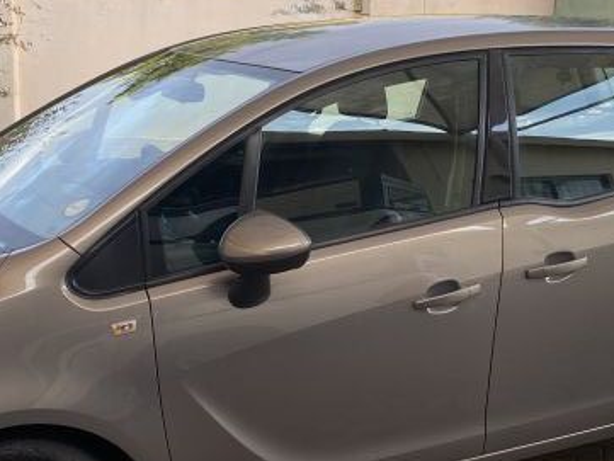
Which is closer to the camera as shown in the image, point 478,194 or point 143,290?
point 143,290

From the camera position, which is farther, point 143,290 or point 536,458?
point 536,458

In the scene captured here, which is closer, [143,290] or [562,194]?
[143,290]

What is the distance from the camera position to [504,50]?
365 centimetres

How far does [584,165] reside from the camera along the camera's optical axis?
12.2ft

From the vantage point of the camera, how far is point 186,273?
3035 mm

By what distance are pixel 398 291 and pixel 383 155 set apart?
1.45 ft

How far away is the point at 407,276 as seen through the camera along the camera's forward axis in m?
3.30

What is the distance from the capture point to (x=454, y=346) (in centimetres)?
341

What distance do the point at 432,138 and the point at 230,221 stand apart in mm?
767

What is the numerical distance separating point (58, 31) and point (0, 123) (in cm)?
97

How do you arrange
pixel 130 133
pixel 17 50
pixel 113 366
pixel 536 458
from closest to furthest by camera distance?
pixel 113 366
pixel 130 133
pixel 536 458
pixel 17 50

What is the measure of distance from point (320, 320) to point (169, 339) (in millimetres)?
461

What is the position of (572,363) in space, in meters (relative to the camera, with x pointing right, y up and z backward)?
(0.87, -0.44, -3.66)

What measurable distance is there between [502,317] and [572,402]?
0.48 m

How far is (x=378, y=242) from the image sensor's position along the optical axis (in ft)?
10.8

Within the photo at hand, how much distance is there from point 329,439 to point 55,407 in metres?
0.88

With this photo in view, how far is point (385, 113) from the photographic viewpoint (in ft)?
11.3

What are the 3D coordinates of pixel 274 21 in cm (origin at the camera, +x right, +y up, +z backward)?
(-28, 182, -939)

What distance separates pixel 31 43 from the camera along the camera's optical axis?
9520 millimetres

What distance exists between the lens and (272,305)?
3103 millimetres

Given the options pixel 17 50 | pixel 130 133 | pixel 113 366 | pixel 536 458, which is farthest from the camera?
pixel 17 50

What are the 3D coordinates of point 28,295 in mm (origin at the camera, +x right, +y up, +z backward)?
(-740, -172, -2847)
